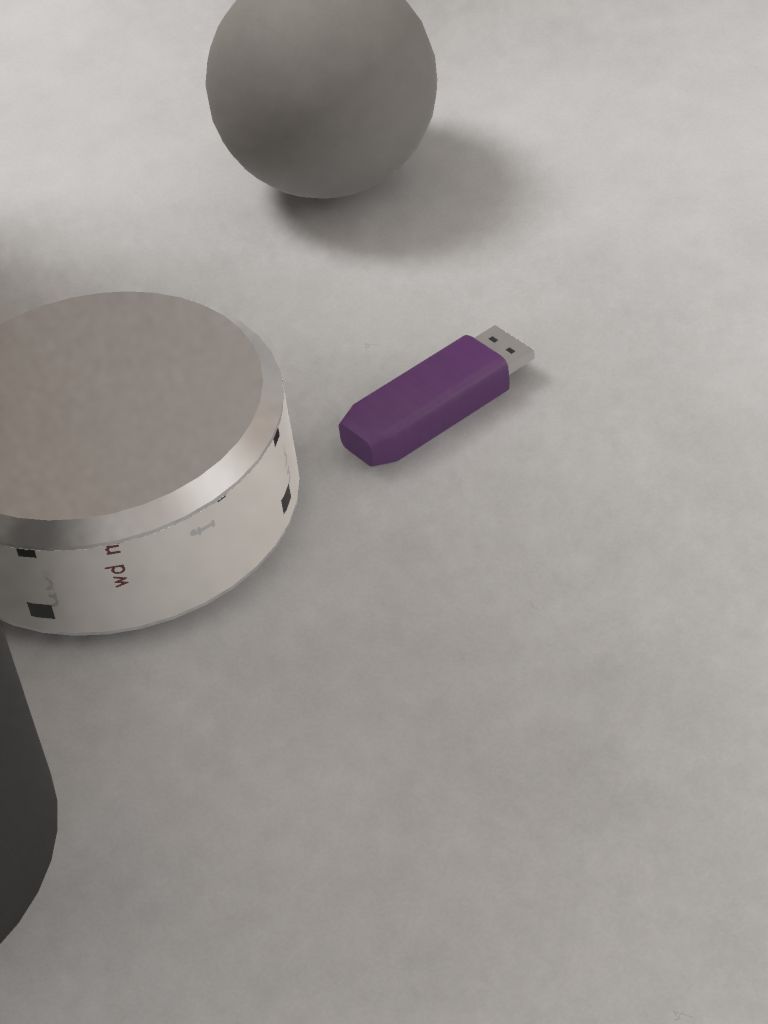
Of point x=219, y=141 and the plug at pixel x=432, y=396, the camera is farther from point x=219, y=141.
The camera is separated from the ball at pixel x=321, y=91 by 535 mm.
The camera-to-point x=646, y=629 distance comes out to 452 mm.
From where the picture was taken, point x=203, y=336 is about 484 mm away.
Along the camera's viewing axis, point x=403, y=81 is 543 mm out.
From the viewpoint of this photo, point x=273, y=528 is 473 mm away.
